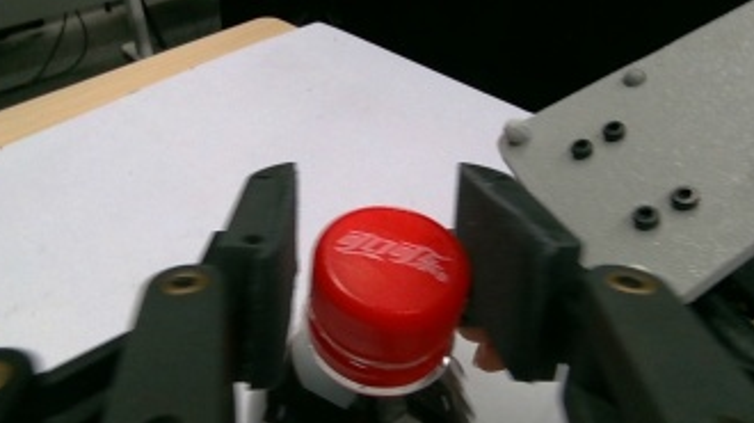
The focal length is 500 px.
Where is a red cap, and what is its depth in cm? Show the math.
Location: (391, 268)
Edge pixels: (365, 386), (404, 212)
Apparent size = sqrt((404 - 365)^2 + (386 - 212)^2) = 178 px
Real size: about 3.4 cm
Distance from the camera = focal length * real size / apparent size = 500 * 3.4 / 178 = 9.6 cm
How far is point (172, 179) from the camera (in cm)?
40.7
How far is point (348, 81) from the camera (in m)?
0.535
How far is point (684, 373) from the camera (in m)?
0.056
